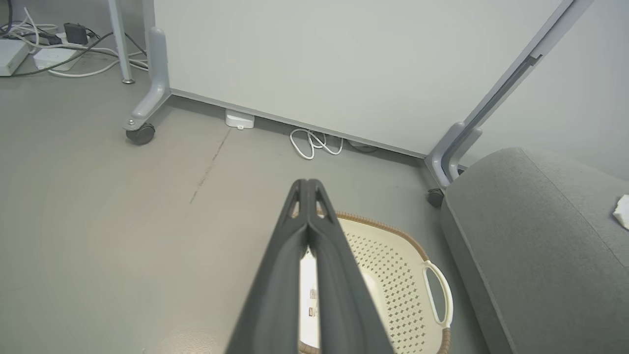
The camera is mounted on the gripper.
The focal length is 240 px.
Q1. Does pixel (494, 286) appear deeper in the image than pixel (258, 49)? (Y/N)
A1. N

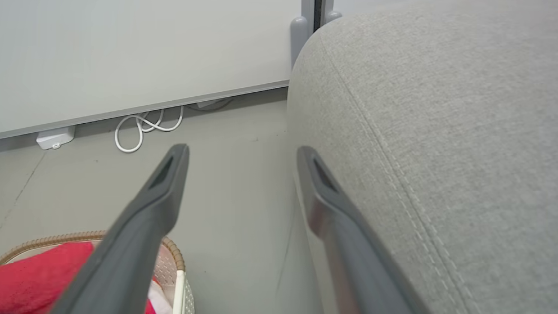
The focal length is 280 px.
Q2. Does pixel (226, 98) appear deeper in the image than pixel (444, 280)? (Y/N)
A2. Y

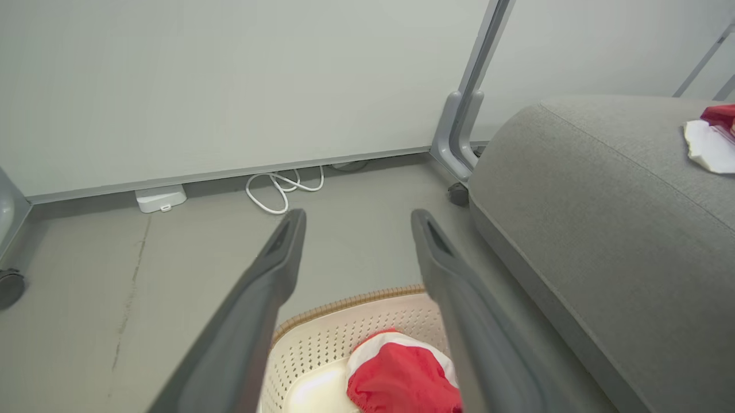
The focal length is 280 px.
Q3. Does pixel (412, 190) appear deeper in the image than pixel (96, 296)? (Y/N)
A3. Y

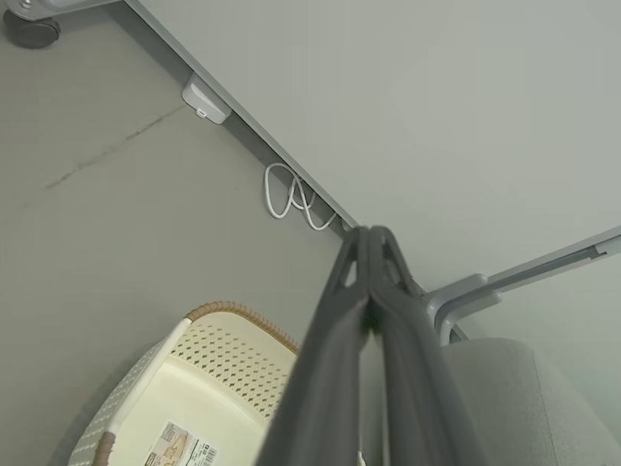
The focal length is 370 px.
Q4. Does pixel (252, 79) appear deeper in the image than pixel (493, 104)? (Y/N)
A4. Y

